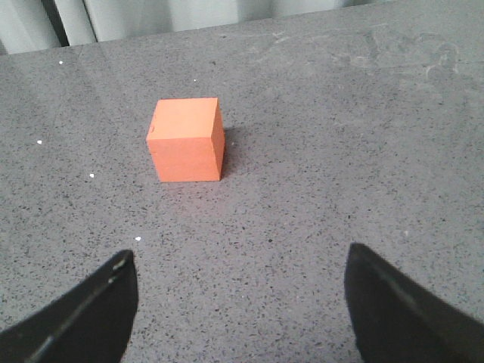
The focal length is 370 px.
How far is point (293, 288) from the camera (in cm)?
29.0
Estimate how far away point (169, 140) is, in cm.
33.5
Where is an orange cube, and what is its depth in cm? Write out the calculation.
Position in the image: (185, 139)
Edge pixels: (183, 99), (186, 181)
Apparent size = sqrt((186 - 183)^2 + (181 - 99)^2) = 82 px
Physical size ≈ 8.1 cm
Depth = focal length * physical size / apparent size = 370 * 8.1 / 82 = 36.5 cm
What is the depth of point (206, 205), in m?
0.354
